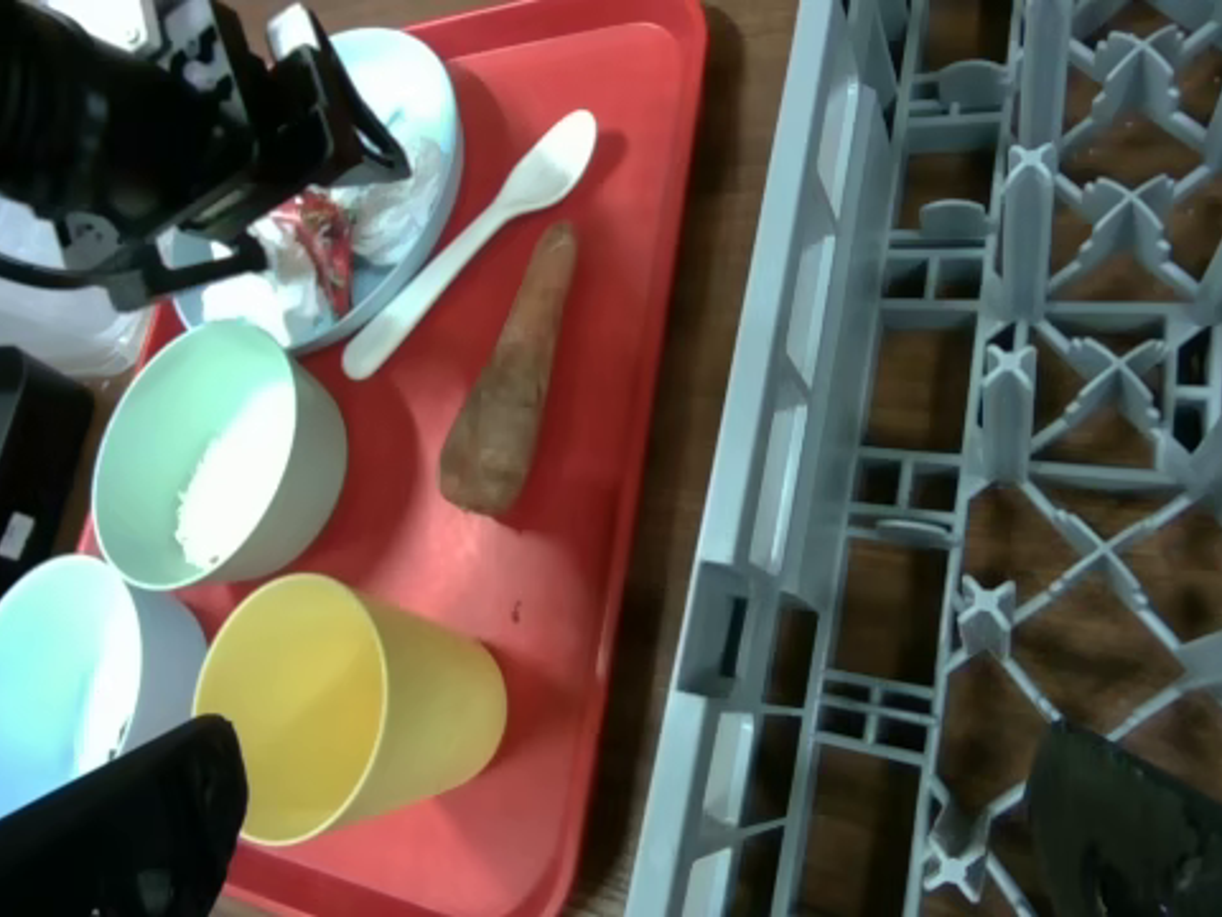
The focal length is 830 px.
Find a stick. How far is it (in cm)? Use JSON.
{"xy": [510, 406], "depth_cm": 31.1}
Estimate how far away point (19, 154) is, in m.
0.23
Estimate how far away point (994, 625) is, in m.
0.17
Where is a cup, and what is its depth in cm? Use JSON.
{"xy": [339, 701], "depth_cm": 29.4}
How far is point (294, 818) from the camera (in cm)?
23.9
